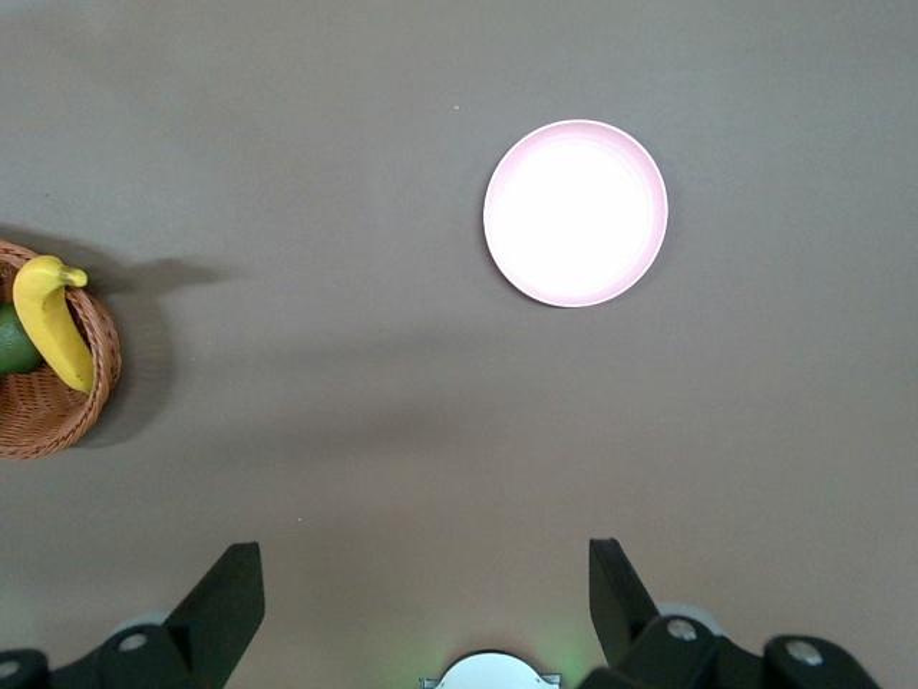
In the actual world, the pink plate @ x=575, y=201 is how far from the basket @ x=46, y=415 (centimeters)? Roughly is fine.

67cm

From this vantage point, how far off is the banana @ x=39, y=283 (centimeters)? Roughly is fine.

54cm

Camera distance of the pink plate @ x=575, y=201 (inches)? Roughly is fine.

24in

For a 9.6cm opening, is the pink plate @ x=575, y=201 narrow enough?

No

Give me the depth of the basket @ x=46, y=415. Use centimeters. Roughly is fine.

66cm

